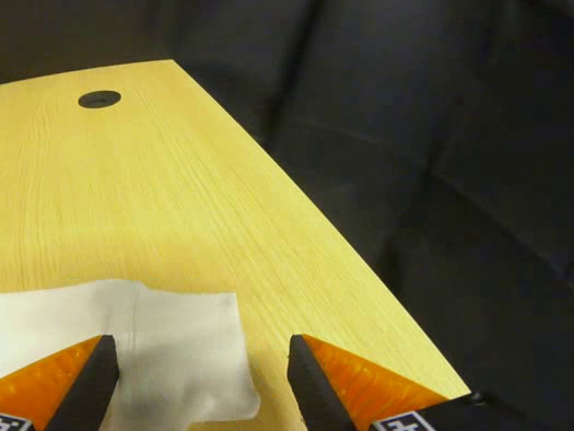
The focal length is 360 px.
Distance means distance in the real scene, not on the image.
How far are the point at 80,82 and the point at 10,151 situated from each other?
0.198 metres

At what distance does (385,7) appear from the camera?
41.0 centimetres

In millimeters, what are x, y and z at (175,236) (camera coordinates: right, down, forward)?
(-72, 16, 218)

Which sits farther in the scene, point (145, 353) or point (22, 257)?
point (22, 257)

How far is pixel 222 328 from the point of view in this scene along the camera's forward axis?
173 mm

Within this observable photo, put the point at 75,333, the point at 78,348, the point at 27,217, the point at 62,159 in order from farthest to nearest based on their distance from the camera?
1. the point at 62,159
2. the point at 27,217
3. the point at 75,333
4. the point at 78,348

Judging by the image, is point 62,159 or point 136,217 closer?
point 136,217

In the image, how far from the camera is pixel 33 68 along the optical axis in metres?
0.370

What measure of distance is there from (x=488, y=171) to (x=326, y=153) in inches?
10.34

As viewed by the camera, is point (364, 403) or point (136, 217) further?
point (136, 217)

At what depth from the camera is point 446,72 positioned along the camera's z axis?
16.83 inches

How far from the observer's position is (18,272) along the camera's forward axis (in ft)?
0.543

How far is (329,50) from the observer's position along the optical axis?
47.8 cm

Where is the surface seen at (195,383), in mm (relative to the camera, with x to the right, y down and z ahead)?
(-38, 92, 146)

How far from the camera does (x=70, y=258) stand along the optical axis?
0.185 m

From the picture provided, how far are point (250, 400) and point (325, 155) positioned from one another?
47.4 centimetres

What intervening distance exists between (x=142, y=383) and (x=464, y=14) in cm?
56.5

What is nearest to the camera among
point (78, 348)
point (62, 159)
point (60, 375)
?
point (60, 375)

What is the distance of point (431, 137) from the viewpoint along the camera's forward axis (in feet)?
1.598

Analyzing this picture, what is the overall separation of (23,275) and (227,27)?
1.602 ft

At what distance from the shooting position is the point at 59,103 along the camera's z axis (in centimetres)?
33.6

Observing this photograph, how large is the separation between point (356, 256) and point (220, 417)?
14.2cm

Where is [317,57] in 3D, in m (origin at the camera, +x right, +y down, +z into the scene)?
(0.059, -0.273, 0.493)
